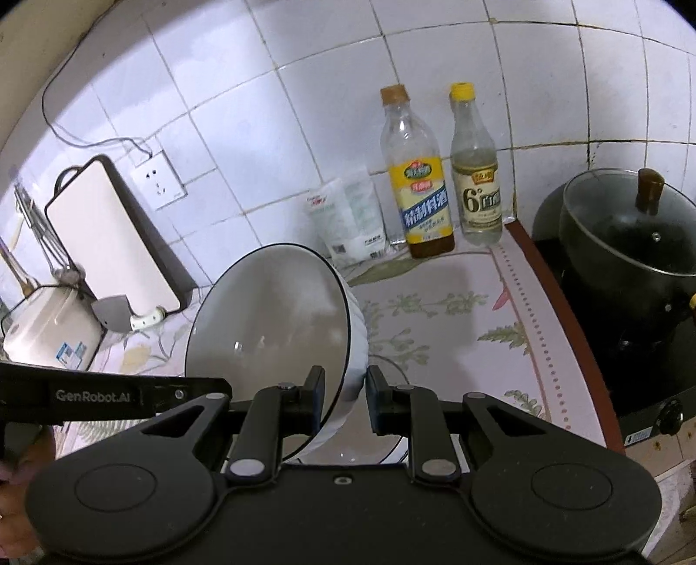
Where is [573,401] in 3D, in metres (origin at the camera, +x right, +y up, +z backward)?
(0.244, -0.106, -0.270)

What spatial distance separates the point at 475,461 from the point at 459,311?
35.9 centimetres

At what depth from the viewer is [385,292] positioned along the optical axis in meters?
0.477

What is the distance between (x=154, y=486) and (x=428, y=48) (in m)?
0.490

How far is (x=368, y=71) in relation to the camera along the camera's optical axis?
0.359m

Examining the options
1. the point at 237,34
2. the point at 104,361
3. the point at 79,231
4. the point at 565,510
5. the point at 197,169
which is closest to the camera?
the point at 565,510

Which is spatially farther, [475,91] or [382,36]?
[475,91]

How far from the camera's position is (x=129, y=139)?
16.54 inches

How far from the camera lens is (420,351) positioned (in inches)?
15.12

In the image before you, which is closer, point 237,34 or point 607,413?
point 607,413

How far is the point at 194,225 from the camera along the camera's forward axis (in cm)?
55.5

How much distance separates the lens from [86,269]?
0.588 meters

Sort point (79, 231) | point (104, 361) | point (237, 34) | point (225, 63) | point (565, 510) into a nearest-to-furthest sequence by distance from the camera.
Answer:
point (565, 510)
point (237, 34)
point (225, 63)
point (79, 231)
point (104, 361)

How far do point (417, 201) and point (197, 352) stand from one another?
363 mm

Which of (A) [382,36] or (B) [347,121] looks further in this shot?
(B) [347,121]

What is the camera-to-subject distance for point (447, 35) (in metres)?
0.307

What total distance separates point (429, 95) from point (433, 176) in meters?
0.122

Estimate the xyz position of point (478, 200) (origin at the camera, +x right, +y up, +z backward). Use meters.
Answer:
(0.194, 0.145, -0.422)

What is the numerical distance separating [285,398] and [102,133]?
61.0cm

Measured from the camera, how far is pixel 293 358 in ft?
0.550

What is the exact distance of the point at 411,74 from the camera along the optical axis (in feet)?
1.171

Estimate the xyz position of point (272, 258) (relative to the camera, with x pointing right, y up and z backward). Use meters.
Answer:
(-0.036, 0.023, -0.165)

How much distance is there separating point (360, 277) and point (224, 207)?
0.269m
